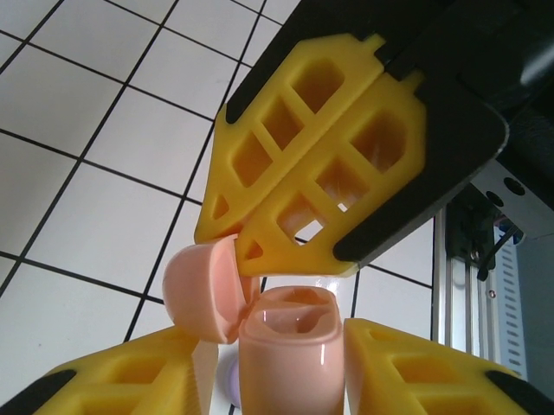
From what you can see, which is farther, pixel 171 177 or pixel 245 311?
pixel 171 177

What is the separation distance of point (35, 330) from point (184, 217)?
0.147 m

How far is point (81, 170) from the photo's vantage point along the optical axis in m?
0.313

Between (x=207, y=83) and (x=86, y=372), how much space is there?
0.381m

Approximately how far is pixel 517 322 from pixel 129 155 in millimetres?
495

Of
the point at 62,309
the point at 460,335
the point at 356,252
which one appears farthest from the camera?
the point at 460,335

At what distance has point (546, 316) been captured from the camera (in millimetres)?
429

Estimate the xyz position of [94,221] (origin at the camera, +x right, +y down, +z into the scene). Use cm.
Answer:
(-16.0, 1.1, 30.1)

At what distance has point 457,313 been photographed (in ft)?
1.302

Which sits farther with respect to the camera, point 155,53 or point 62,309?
point 155,53

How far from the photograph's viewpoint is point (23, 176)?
0.294 metres

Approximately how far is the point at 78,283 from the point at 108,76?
0.216 metres

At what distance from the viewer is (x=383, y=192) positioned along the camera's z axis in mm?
68

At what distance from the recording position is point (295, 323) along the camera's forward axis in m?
0.078

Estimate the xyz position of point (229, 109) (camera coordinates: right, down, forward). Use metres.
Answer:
(-0.012, -0.025, 0.087)

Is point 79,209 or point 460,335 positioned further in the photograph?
point 460,335

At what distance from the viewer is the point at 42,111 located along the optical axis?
321 millimetres

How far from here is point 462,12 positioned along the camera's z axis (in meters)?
0.061

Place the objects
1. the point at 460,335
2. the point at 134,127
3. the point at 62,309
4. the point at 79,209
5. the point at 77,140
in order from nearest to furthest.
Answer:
the point at 62,309 → the point at 79,209 → the point at 77,140 → the point at 134,127 → the point at 460,335

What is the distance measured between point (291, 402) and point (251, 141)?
5.8cm

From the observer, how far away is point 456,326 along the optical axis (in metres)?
0.390

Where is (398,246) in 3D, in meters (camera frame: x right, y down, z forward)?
(0.146, 0.044, 0.404)

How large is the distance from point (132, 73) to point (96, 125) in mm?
77
